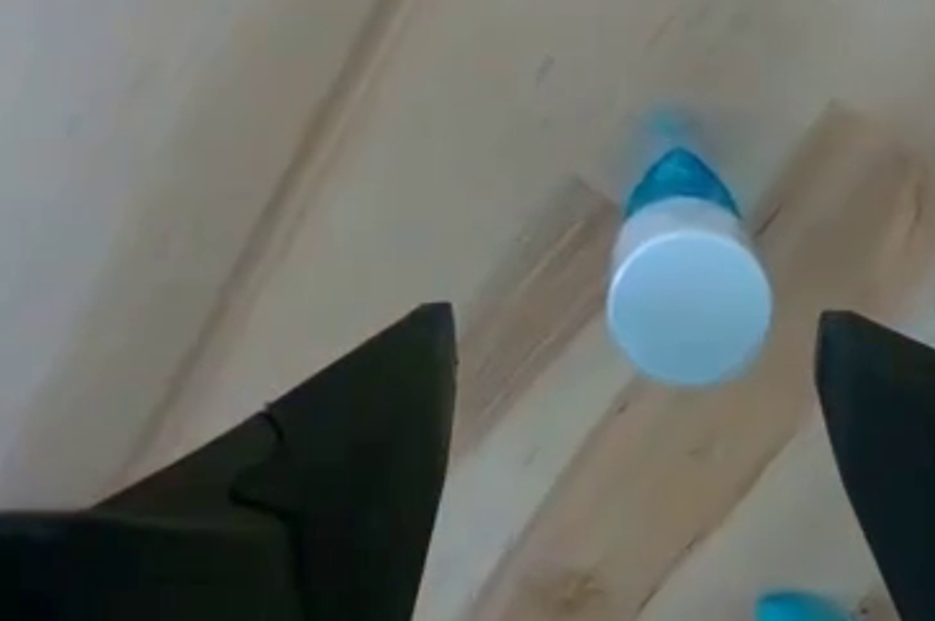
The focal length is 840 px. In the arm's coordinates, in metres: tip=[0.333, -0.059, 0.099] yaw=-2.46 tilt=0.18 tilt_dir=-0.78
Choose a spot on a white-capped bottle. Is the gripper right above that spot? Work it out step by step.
White-capped bottle: at (689, 273)
Where the gripper would land: (636, 329)
Offset right in the picture ≈ 0.008 m
Offset up in the picture ≈ 0.008 m
Picture right, in the arm's axes = (cos(yaw), sin(yaw)) = (cos(-2.46), sin(-2.46)) = (-0.777, -0.630)
Picture up, in the arm's axes = (-sin(yaw), cos(yaw)) = (0.630, -0.777)
Move = offset right × picture right + offset up × picture up = 0.008 × (-0.777, -0.630) + 0.008 × (0.630, -0.777) = (-0.001, -0.011) m
Goal = tip + move = (0.333, -0.059) + (-0.001, -0.011) = (0.332, -0.070) m
Length of the move = √((-0.001)² + (-0.011)²) = 0.011 m
Lined up (within 0.02 m)? 0.011 < 0.02, so yes
